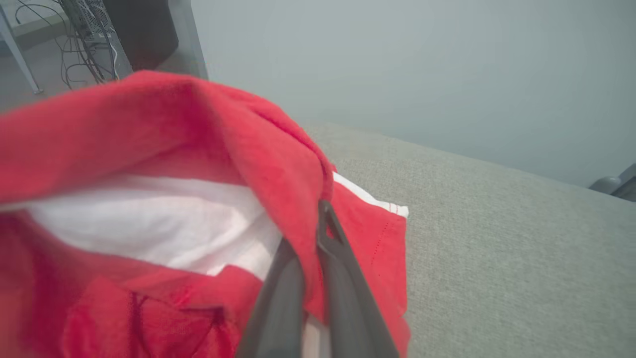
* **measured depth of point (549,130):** 18 inches
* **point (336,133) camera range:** 12 inches
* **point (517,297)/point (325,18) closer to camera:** point (517,297)
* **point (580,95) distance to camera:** 16 inches
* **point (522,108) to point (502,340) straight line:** 19 inches
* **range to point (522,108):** 18 inches
